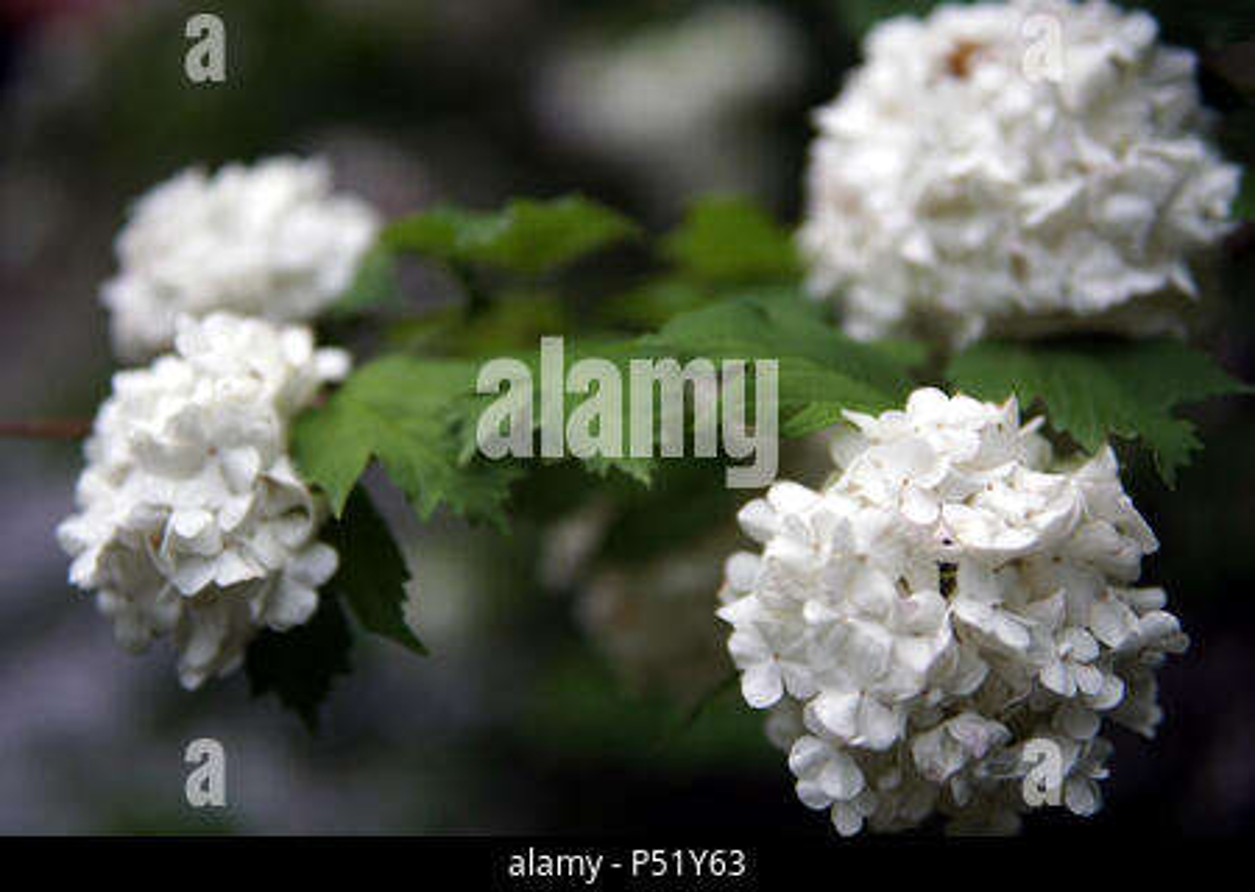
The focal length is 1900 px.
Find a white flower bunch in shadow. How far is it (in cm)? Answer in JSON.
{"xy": [944, 620], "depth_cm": 29.3}
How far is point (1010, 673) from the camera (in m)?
0.299
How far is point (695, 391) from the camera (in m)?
0.337
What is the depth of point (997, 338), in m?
0.364
